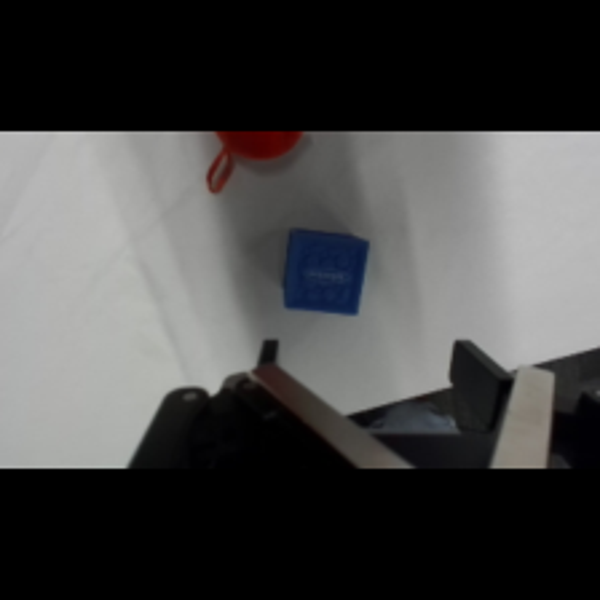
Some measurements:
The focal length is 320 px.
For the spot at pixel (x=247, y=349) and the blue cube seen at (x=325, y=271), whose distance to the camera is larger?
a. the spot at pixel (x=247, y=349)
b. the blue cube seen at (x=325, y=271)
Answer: a.
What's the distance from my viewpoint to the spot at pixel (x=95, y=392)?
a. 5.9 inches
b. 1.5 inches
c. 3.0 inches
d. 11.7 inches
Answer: d.
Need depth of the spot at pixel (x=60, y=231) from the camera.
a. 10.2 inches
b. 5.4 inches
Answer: a.
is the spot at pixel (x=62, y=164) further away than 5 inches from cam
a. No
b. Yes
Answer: b.
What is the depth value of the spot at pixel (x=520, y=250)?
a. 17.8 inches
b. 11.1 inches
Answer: b.
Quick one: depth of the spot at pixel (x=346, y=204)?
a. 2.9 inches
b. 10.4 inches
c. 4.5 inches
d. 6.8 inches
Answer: b.
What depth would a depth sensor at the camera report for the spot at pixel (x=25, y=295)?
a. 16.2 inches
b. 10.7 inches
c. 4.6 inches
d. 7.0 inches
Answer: b.
